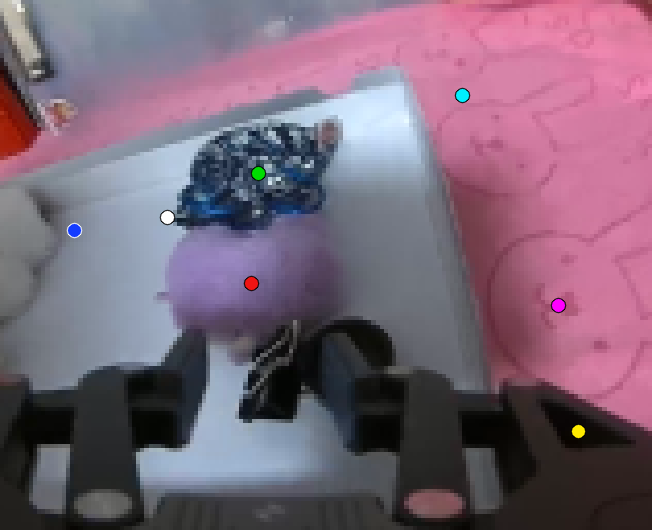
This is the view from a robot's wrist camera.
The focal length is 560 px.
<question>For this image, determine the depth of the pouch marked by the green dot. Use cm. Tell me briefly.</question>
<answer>24.2cm from the camera.</answer>
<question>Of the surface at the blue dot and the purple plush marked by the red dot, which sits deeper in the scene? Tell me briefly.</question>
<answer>The surface at the blue dot sits farther back.</answer>
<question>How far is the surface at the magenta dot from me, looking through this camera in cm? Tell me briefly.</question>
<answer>I'd estimate 20.4cm.</answer>
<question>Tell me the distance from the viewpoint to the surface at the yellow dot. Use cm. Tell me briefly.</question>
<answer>7.9cm, roughly.</answer>
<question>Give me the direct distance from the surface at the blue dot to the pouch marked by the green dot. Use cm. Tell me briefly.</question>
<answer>It comes to 13.9cm.</answer>
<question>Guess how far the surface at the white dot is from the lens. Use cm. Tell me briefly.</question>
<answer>Approximately 29.4cm.</answer>
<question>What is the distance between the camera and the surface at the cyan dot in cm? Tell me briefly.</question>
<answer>About 30.5cm from the camera.</answer>
